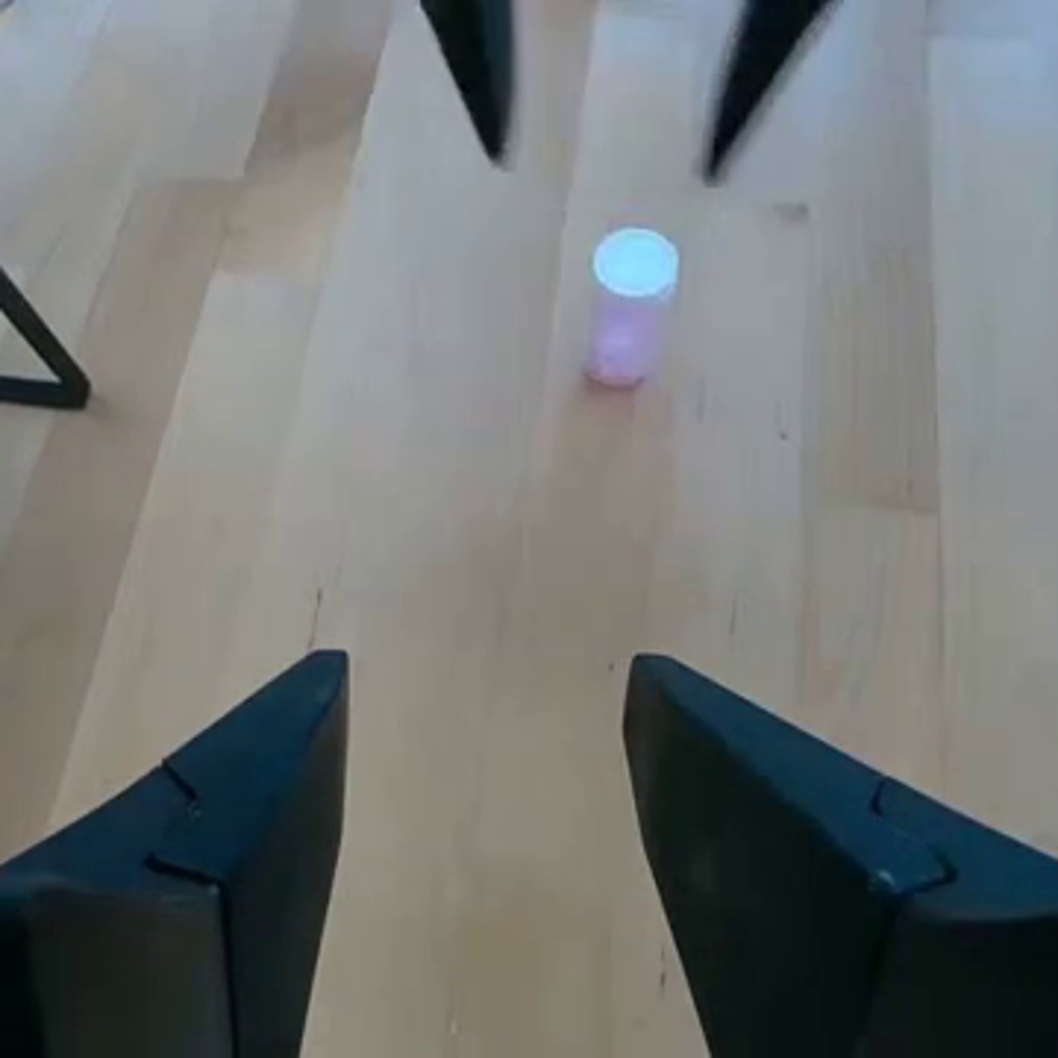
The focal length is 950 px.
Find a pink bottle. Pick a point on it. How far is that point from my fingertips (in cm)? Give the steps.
Where the fingertips would meet: at (493, 704), depth ≈ 11.0 cm
Pink bottle: at (636, 260), depth ≈ 30.6 cm
Ahead = object depth - fingertip depth = 30.6 - 11.0 = 19.6 cm
Right of the fingertips ≈ 6.4 cm
Down from the fingertips ≈ -10.9 cm
Distance = √(ahead² + right² + down²) = √(19.6² + 6.4² + (-10.9)²) = 23.3 cm
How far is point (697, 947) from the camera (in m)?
0.086
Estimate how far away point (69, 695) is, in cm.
33.3
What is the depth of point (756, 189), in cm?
38.5
